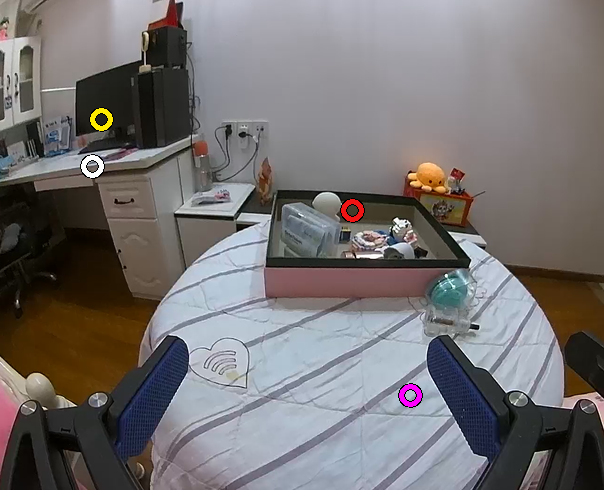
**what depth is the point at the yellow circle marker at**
Around 1.217 m.

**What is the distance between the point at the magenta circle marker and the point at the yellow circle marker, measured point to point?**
They're about 1.783 m apart.

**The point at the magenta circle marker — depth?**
0.239 m.

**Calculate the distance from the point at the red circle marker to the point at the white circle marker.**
Around 1.118 m.

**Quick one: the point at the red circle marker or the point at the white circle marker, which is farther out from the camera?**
Looks like the point at the white circle marker.

